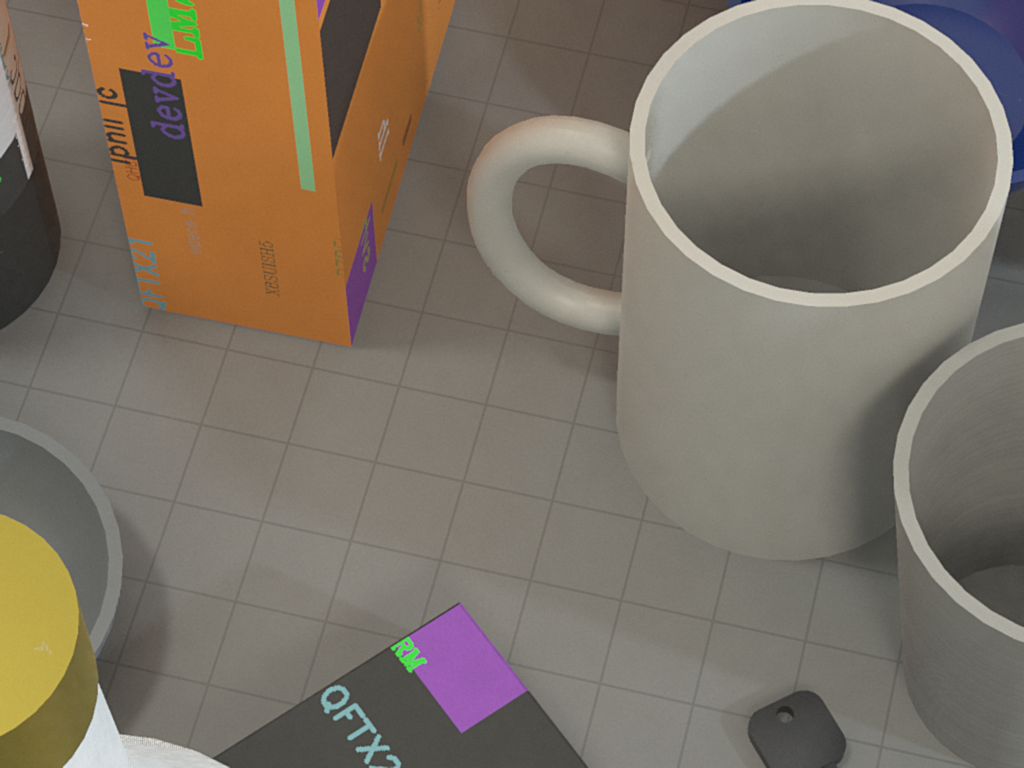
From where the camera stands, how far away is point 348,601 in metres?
0.657

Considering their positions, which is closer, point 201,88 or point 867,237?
point 201,88

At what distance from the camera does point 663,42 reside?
73.6cm

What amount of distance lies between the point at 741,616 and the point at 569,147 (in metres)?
0.118

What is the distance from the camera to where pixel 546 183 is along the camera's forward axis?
28.12 inches

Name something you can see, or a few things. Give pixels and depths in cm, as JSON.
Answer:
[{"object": "mug", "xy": [789, 200], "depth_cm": 66.8}]

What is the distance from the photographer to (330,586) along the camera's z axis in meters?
0.659

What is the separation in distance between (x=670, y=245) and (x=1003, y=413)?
0.278ft

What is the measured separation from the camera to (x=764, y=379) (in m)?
0.595

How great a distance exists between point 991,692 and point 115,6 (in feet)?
0.739

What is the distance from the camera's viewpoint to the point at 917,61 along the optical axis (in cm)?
60.9

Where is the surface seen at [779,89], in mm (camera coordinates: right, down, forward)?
(58, -64, 631)

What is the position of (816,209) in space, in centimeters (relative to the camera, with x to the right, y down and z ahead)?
(7.0, -4.0, 67.0)

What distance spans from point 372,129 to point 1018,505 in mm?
167

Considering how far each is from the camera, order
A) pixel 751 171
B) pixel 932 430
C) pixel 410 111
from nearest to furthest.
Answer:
1. pixel 932 430
2. pixel 751 171
3. pixel 410 111

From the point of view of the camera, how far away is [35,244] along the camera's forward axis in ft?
2.245

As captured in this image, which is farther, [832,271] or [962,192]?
[832,271]

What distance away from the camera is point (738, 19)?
1.983ft
